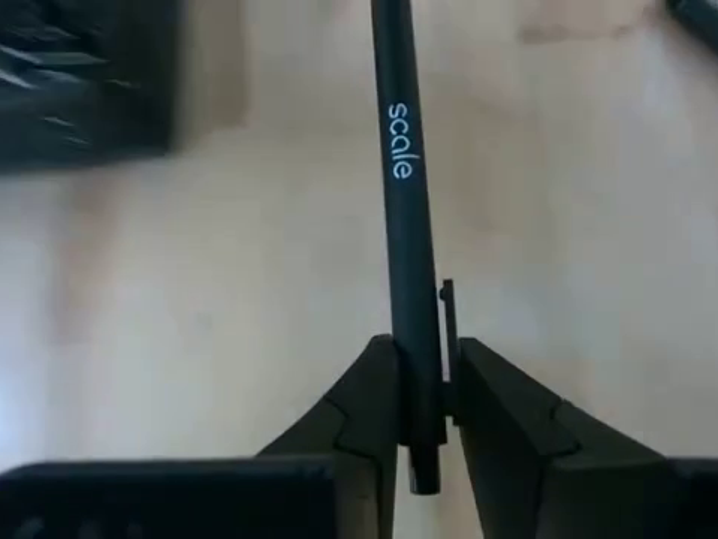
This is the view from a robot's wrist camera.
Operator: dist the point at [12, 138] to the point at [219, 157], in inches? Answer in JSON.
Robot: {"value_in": 2.3}
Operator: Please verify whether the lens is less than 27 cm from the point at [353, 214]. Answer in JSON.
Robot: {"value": true}
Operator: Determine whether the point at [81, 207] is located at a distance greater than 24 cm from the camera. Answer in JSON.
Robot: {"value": false}
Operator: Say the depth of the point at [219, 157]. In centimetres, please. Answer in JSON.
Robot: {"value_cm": 15.6}
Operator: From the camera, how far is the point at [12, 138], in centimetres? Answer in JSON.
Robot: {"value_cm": 14.8}
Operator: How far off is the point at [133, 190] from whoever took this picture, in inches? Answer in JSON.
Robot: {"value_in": 6.2}
